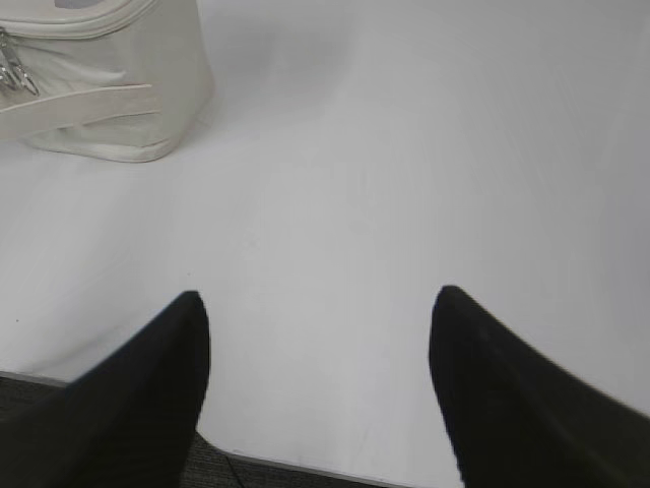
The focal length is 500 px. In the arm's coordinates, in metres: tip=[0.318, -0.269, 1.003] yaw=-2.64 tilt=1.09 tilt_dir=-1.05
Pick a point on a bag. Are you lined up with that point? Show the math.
Bag: at (101, 80)
Going straight down, the gripper lands: below the image
Error right in the image ≈ -0.159 m
Error up in the image ≈ 0.257 m
Image right, in the arm's axes = (cos(yaw), sin(yaw)) = (cos(-2.64), sin(-2.64)) = (-0.877, -0.481)
Image up, in the arm's axes = (-sin(yaw), cos(yaw)) = (0.481, -0.877)
Move = error right × image right + error up × image up = -0.159 × (-0.877, -0.481) + 0.257 × (0.481, -0.877) = (0.263, -0.149) m
New position = tip + move = (0.318, -0.269) + (0.263, -0.149) = (0.581, -0.418) m
Length of the move = √(0.263² + (-0.149)²) = 0.302 m
Lined up (within 0.02 m)? 0.302 ≥ 0.02, so no
